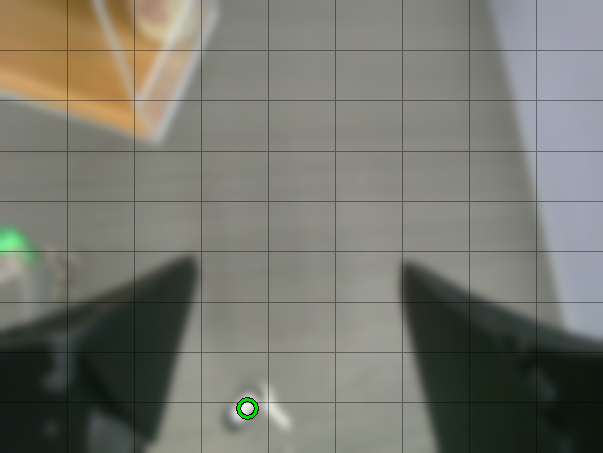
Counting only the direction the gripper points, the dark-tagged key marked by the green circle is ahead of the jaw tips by 1.4 cm.
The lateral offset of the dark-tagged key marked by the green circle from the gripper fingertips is 5.3 cm left.
